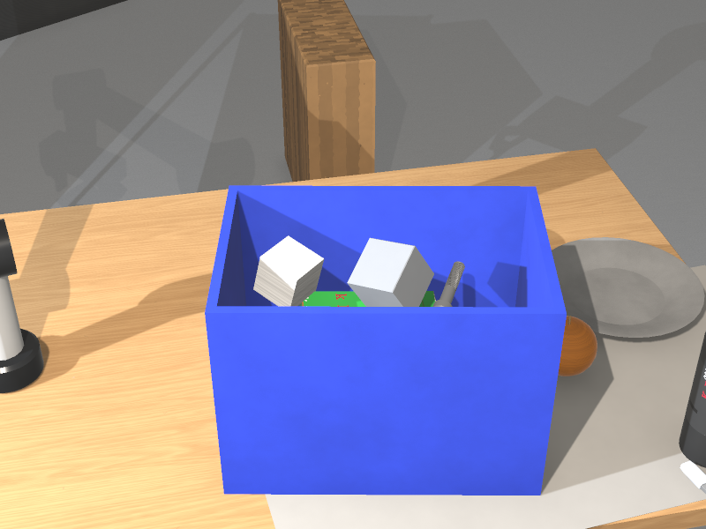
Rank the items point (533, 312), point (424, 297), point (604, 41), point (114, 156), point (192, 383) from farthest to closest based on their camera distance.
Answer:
point (604, 41)
point (114, 156)
point (192, 383)
point (424, 297)
point (533, 312)

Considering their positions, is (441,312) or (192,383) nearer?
(441,312)

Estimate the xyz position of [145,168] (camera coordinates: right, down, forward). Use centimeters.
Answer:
(-58.7, -27.1, 306.9)

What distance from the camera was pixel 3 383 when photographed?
1133 mm

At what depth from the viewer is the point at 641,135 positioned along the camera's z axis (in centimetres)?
321.6

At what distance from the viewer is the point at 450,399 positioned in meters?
0.957

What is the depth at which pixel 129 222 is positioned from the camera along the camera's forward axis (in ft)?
4.617

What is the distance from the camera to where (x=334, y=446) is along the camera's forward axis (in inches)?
39.05

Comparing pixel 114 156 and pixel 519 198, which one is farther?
pixel 114 156

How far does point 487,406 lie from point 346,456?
0.460 ft

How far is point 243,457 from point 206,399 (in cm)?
14.9

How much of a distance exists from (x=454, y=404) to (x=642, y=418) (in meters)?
0.259

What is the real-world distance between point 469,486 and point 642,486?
16.9 cm

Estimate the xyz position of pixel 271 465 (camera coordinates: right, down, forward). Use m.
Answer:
(-0.076, 0.186, 1.007)

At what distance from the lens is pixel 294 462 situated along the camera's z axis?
3.296 ft

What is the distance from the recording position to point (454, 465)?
100.5 cm

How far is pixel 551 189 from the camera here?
1.470 m
